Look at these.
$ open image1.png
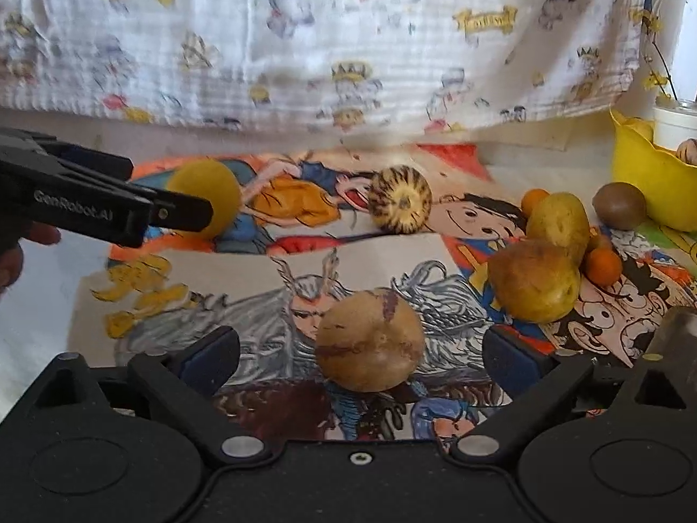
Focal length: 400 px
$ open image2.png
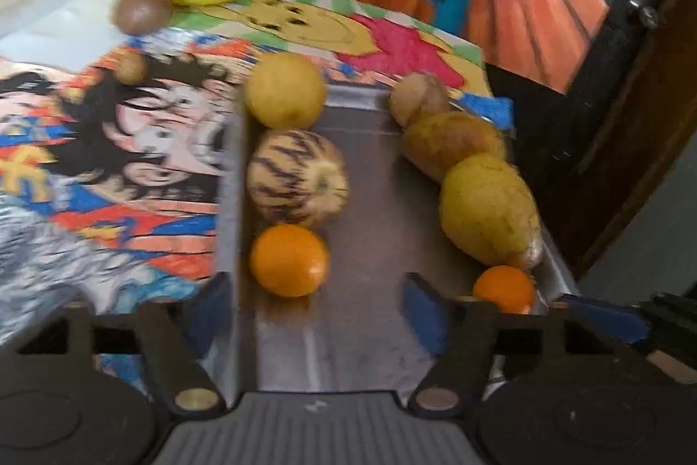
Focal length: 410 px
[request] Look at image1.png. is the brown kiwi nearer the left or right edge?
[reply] right
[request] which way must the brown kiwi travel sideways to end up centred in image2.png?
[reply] right
